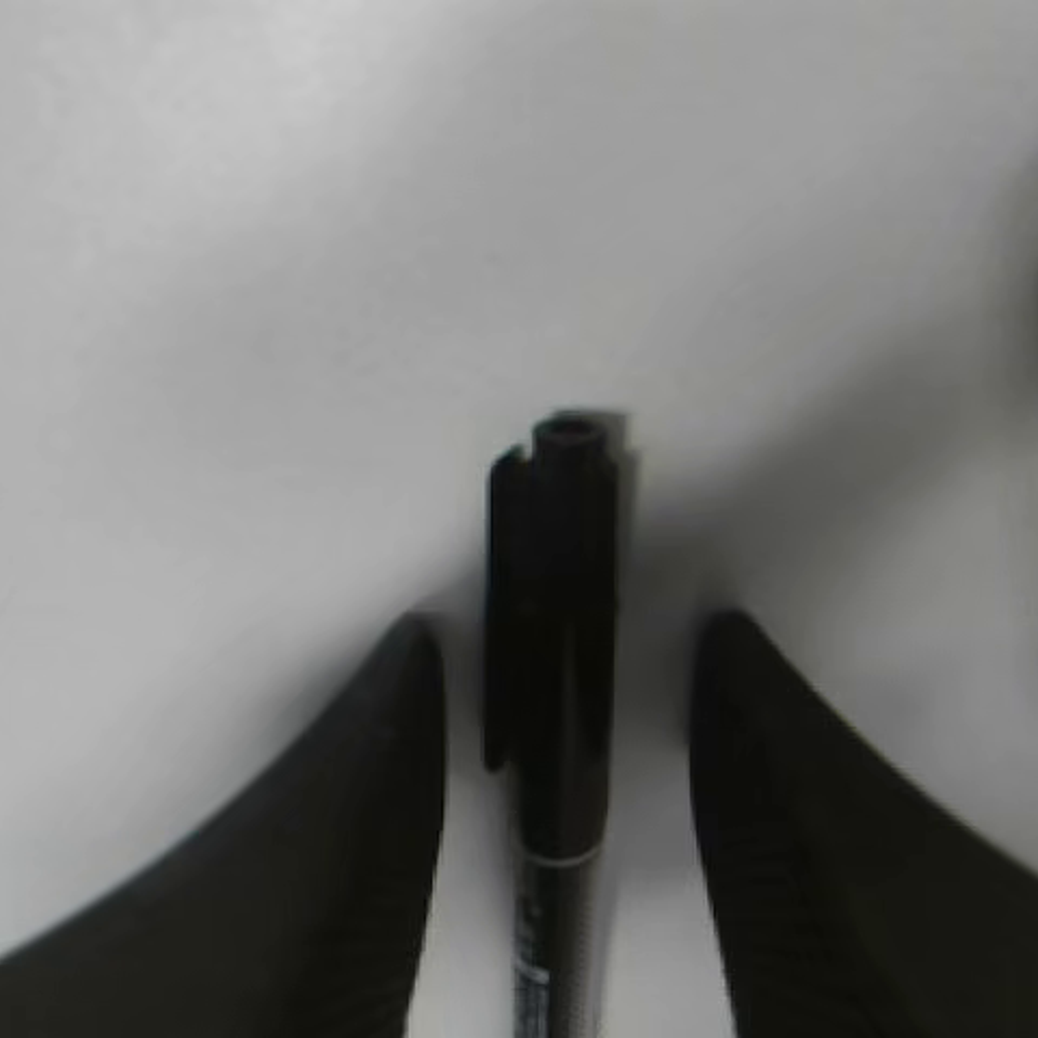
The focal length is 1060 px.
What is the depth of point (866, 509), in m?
0.104
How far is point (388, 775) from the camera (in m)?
0.090
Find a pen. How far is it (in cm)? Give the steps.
Location: (552, 714)
Edges: (483, 719), (612, 727)
Span in pixels = √((612 − 483)² + (727 − 719)²) = 129 px
Actual span ≈ 1.4 cm
Distance = focal length × actual span / span in pixels = 1060 × 1.4 / 129 = 11.5 cm
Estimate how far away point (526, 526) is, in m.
0.100
